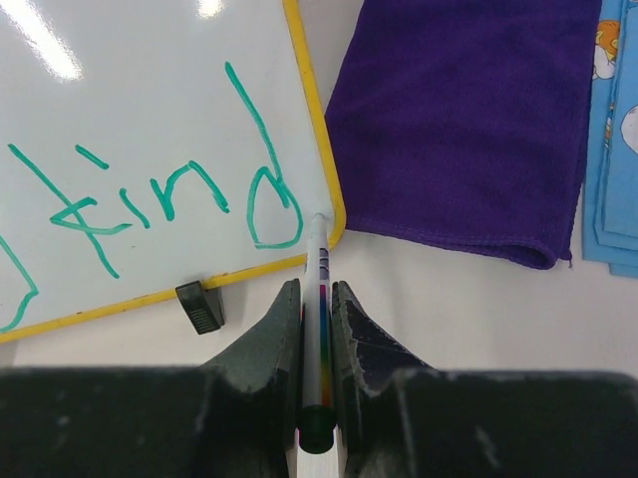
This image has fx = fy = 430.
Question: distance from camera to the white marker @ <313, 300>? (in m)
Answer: 0.130 m

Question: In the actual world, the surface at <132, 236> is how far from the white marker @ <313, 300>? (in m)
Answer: 0.118 m

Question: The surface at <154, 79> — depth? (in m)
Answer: 0.166 m

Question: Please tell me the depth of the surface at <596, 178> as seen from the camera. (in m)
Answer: 0.235 m

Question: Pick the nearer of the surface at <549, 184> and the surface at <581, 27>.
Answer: the surface at <549, 184>

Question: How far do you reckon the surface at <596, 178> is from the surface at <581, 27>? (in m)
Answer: 0.103 m

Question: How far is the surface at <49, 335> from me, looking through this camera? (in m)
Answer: 0.263 m

